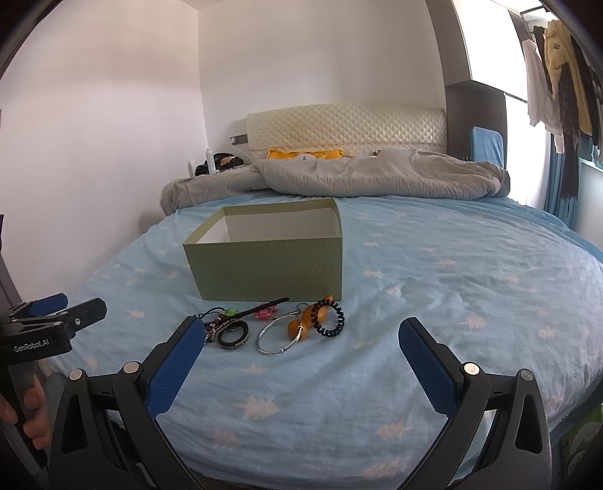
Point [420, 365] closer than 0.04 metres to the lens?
no
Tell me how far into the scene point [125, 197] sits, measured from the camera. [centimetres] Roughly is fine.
107 centimetres
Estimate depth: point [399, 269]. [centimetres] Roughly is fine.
40 centimetres
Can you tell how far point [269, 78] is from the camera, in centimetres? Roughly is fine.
161 centimetres
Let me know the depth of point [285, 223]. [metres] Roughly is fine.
0.48 metres
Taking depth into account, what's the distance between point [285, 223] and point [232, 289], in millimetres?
188 millimetres
